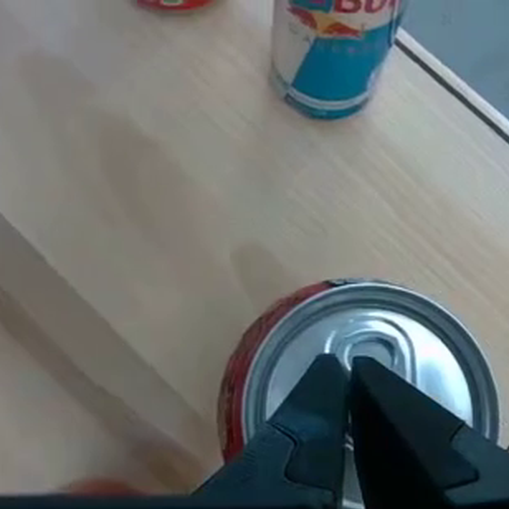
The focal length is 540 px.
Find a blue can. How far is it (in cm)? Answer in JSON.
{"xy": [332, 33], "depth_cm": 19.8}
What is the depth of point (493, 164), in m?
0.26
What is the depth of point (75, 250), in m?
0.23
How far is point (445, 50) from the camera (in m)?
1.32
